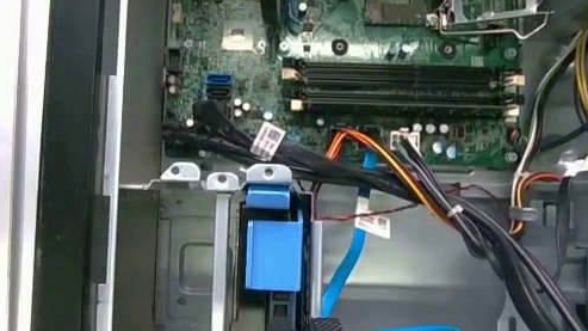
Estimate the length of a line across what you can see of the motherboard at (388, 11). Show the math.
Physical size ≈ 23.4 cm
Opposite edges: (171, 0), (516, 19)
Apparent size = √((516 - 171)² + (19 - 0)²) = 346 px
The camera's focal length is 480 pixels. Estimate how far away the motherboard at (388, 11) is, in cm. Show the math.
Distance = focal length · physical size / apparent size = 480 · 23.4 / 346 = 32.5 cm
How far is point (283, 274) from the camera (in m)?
0.180
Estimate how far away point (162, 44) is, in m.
0.316
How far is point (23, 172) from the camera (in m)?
0.347
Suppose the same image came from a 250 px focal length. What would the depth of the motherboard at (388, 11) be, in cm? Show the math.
Distance = focal length · physical size / apparent size = 250 · 23.4 / 346 = 16.9 cm
